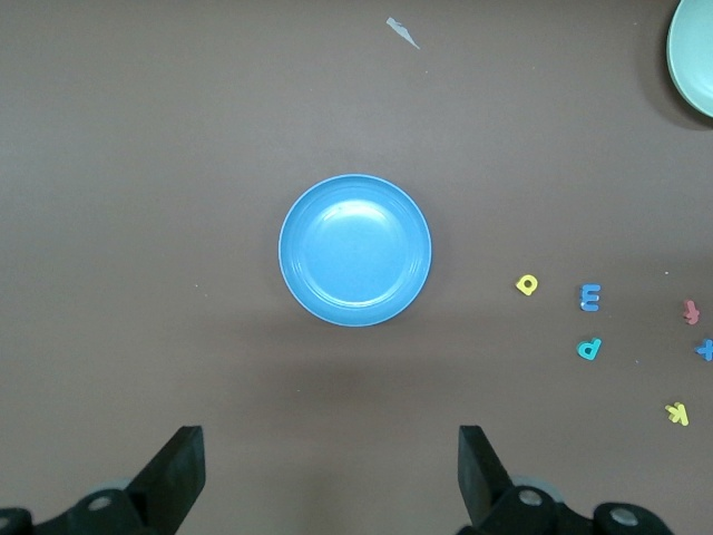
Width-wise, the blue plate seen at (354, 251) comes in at 197 millimetres.
